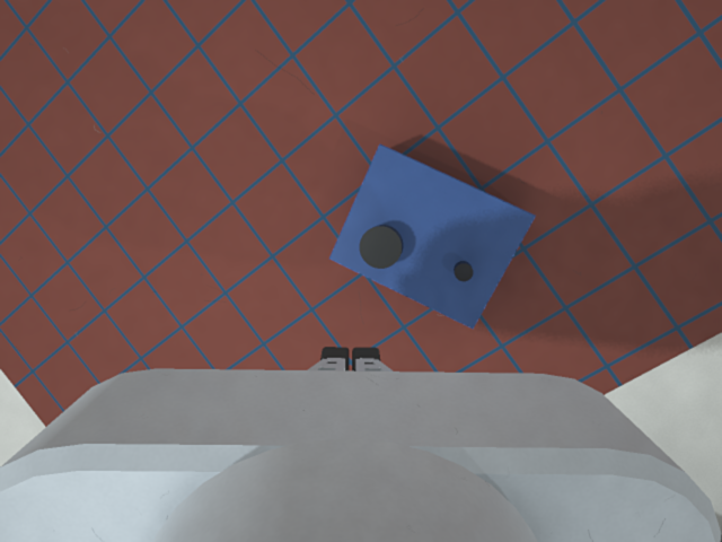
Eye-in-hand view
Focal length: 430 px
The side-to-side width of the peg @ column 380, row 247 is 2 cm.
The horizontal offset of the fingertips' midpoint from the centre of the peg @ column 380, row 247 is 4 cm.
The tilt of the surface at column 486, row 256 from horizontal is 0°.
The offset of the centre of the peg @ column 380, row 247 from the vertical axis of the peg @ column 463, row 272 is 4 cm.
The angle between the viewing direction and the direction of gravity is 14°.
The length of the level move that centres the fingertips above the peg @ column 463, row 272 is 5 cm.
